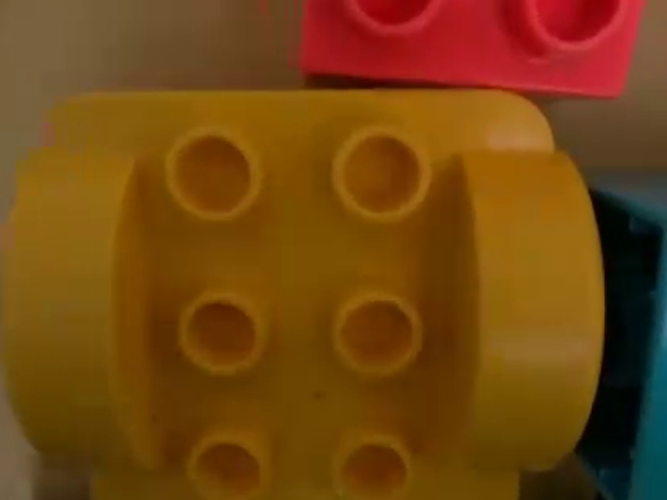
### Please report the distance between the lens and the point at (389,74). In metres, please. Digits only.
0.065

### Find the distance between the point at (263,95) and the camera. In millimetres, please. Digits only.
68

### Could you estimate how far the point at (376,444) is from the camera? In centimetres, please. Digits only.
7.2

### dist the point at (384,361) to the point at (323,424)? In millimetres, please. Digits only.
11

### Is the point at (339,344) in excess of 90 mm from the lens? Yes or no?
No

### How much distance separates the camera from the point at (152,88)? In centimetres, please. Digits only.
8.5

